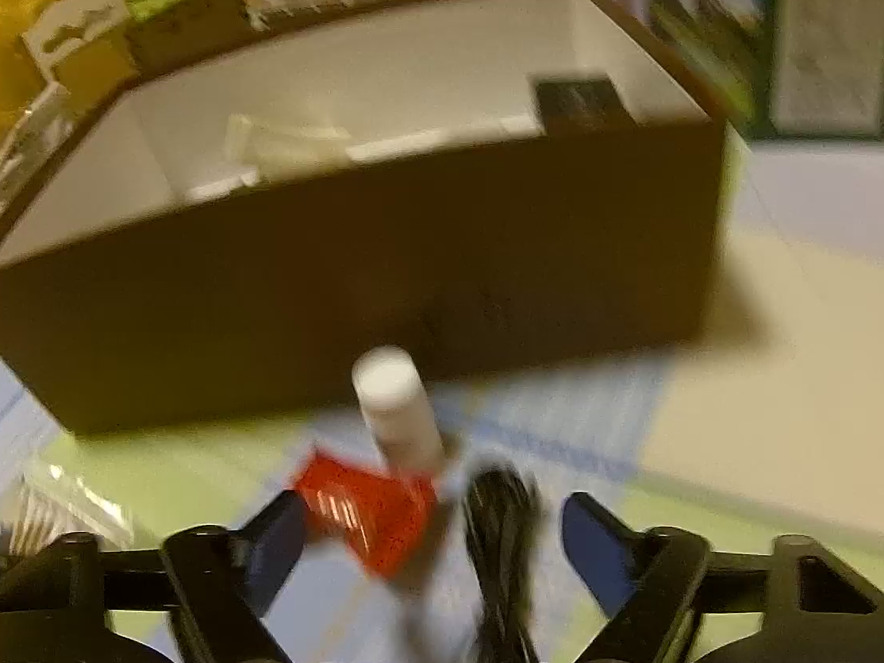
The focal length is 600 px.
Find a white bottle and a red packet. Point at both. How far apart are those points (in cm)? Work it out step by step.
White bottle: at (397, 407), depth ≈ 22.1 cm
Red packet: at (370, 518), depth ≈ 20.5 cm
Difference across the image ≈ 4.0 cm
Depth difference = 22.1 - 20.5 = 1.6 cm
Total distance = √(difference across the image² + depth difference²) = √(4.0² + 1.6²) = 4.3 cm
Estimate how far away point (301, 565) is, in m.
0.22
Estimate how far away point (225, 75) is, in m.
0.38
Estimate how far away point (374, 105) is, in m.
0.41
